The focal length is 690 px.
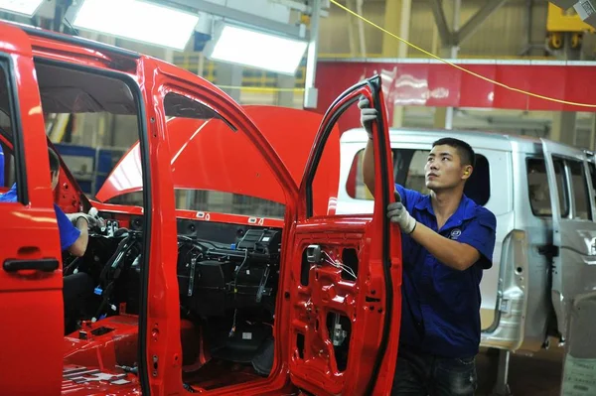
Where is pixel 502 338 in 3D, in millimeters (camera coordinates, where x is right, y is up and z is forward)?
(1561, -1078, 5297)

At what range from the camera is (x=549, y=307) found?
18.2 ft

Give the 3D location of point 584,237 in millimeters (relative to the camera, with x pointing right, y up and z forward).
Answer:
(2404, -333, 5812)

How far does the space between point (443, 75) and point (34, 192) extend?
6.83m

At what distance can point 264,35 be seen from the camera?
7.23 m

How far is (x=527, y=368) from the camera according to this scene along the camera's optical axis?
725cm

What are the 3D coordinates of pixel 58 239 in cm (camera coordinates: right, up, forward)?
(-84, -15, 242)

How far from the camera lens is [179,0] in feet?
21.4

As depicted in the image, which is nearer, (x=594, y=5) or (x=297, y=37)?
(x=594, y=5)

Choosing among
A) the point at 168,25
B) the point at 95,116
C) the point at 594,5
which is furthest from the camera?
the point at 95,116

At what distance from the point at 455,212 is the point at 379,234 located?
41 cm

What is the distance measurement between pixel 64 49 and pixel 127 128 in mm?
13776

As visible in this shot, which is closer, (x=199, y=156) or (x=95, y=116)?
(x=199, y=156)

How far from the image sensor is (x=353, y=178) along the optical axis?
6.73 m

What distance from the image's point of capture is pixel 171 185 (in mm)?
2881

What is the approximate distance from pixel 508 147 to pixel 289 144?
2.14 metres

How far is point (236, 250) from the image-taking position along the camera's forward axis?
12.9 ft

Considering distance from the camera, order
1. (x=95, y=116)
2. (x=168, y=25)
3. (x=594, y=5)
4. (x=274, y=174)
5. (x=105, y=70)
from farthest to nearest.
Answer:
(x=95, y=116) > (x=168, y=25) > (x=594, y=5) > (x=274, y=174) > (x=105, y=70)

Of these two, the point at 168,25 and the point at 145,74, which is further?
the point at 168,25

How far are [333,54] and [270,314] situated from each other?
1441cm

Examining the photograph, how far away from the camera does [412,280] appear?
3.13 meters

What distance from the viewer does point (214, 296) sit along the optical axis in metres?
3.81

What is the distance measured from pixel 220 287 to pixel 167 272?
1.01 m
